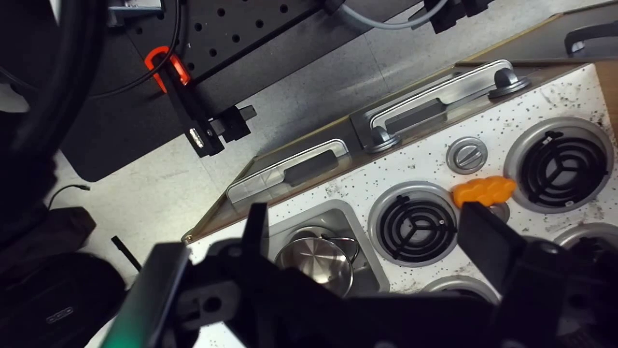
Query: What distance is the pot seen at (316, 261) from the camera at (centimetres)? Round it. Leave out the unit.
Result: 59
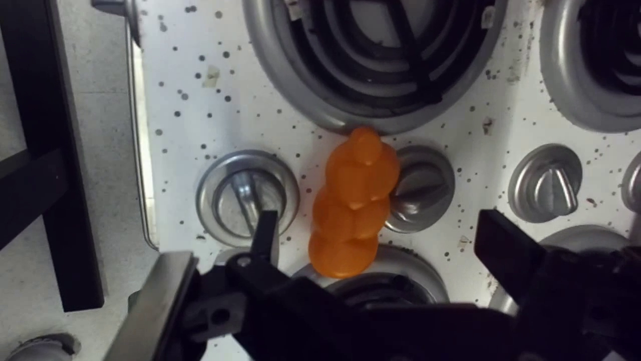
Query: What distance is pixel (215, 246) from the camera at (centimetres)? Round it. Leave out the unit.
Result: 21
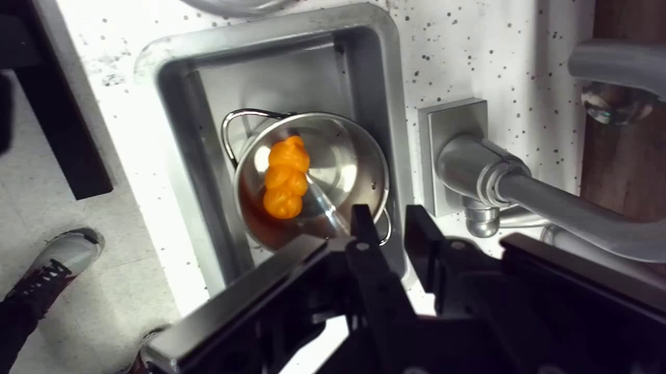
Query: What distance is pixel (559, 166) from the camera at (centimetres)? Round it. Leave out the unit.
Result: 37
